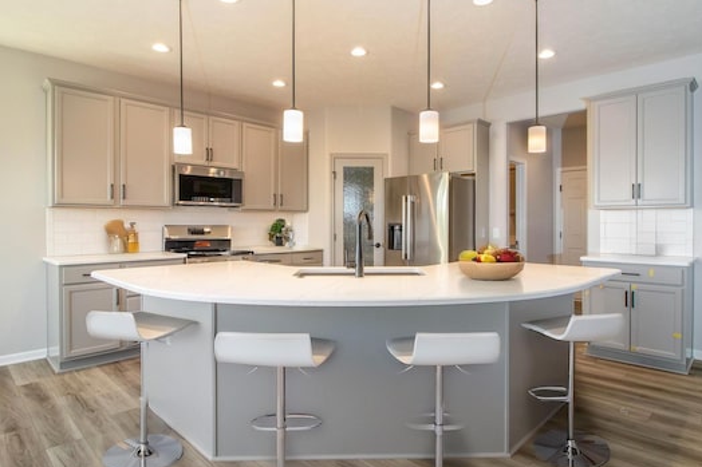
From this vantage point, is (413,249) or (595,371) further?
(413,249)

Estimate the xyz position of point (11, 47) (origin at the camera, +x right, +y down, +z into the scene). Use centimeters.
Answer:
(-286, -157, 374)

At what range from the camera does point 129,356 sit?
13.1 ft

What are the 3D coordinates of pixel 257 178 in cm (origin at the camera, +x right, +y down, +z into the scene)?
(-109, -65, 513)

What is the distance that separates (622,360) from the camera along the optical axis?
3774 mm

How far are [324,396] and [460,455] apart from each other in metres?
0.77

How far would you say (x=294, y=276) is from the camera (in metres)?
2.52

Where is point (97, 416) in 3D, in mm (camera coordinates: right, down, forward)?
(-1592, 1155, 2775)

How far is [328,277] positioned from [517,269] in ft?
3.42

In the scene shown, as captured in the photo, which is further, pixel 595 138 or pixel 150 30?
pixel 595 138

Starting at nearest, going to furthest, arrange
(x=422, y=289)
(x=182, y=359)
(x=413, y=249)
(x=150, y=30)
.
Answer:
(x=422, y=289) → (x=182, y=359) → (x=150, y=30) → (x=413, y=249)

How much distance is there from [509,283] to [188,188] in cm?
349

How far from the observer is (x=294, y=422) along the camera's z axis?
7.37 feet

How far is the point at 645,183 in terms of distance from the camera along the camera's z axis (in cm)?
377

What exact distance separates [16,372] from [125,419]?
5.08 feet

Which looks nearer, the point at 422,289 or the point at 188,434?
the point at 422,289

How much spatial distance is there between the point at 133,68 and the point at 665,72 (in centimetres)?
497

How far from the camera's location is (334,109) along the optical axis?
17.7 feet

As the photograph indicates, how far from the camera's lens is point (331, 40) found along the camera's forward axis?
11.6 feet

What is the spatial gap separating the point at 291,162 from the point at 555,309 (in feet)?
12.2

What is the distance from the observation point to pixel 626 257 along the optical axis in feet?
12.6

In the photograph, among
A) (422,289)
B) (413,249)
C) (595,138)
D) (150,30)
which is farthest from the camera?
(413,249)

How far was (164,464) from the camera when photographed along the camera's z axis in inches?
86.5
